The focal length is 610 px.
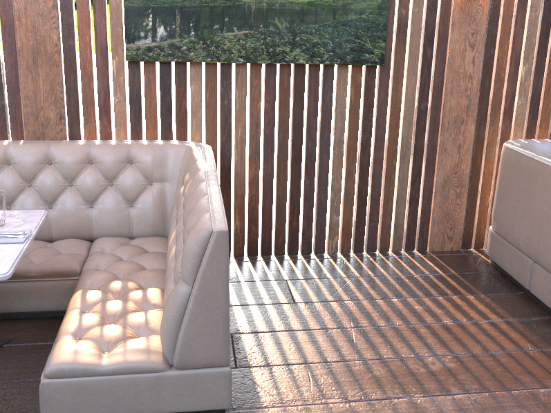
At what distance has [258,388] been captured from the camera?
112 inches

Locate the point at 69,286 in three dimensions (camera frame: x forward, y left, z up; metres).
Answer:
(3.35, 1.12, -0.44)

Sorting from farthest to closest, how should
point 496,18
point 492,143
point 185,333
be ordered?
point 492,143 > point 496,18 > point 185,333

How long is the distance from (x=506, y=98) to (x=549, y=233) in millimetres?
1135

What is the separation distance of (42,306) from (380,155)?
7.71ft

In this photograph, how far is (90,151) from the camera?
3751 mm

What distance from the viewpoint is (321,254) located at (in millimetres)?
4396

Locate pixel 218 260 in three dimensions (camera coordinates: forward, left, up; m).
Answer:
(2.41, 0.22, -0.21)

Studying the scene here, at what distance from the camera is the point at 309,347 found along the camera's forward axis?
3205mm

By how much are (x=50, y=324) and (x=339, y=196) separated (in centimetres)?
203

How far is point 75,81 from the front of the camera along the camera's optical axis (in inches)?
149

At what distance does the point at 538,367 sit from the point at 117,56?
296cm

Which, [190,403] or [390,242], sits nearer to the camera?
[190,403]

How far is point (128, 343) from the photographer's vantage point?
2.60 metres

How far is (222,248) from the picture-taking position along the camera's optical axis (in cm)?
239

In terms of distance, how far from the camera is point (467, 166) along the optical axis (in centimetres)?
434

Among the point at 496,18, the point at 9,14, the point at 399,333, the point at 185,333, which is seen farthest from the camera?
the point at 496,18

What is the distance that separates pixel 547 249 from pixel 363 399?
155 centimetres

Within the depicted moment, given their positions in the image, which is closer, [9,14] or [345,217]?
[9,14]

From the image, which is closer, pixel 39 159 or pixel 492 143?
pixel 39 159

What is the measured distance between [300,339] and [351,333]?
0.95ft

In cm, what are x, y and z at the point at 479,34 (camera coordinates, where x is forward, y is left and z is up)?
(404, -137, 116)

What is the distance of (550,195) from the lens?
3525 mm
